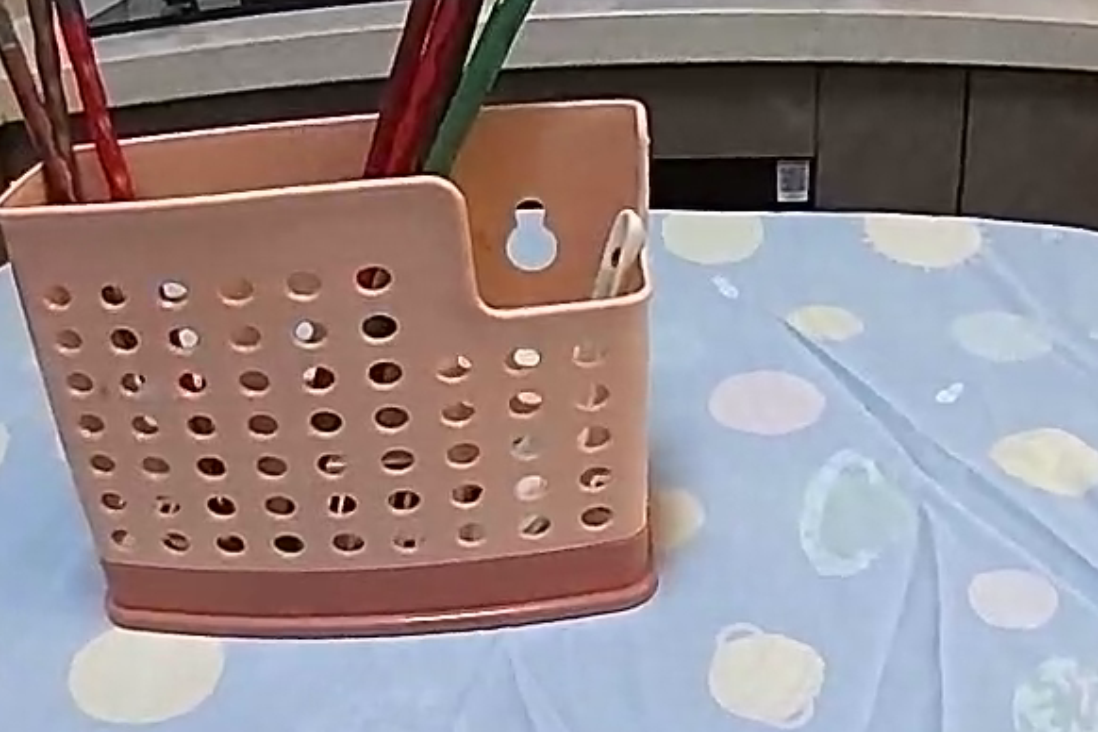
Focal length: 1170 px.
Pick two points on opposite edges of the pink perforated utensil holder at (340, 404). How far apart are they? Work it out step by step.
Physical size ≈ 15.9 cm
Edge pixels: (316, 122), (360, 633)
Apparent size = √((360 − 316)² + (633 − 122)²) = 513 px
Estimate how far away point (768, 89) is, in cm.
87.0
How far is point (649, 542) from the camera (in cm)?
39.5
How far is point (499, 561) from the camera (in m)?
0.353
